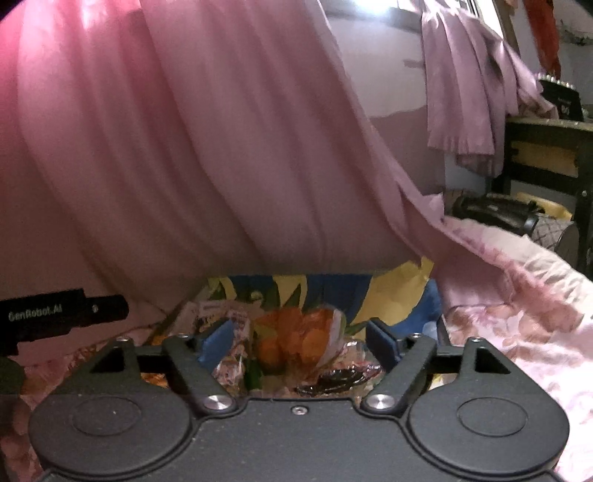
Find the distance between the point at <191, 177> and the floral bedcover seen at <519, 297>. -> Approx. 51.9 cm.
Find the distance between the point at <116, 79> and the point at <204, 233>. -> Approx. 32.5 cm.
Find the distance between the point at <511, 223> and the point at <254, 351>. -> Approx. 48.1 cm.
Find the distance between the point at <187, 59> and the point at <64, 268>. -> Approx. 42.2 cm.
What's the camera depth reading for the floral bedcover seen at <519, 297>? -> Approx. 27.2 cm.
What's the z-distance of the point at <191, 177> from the camera? -> Approx. 42.2 cm.
Which one's nearer, the point at <511, 223> or the point at <254, 351>? -> The point at <254, 351>.
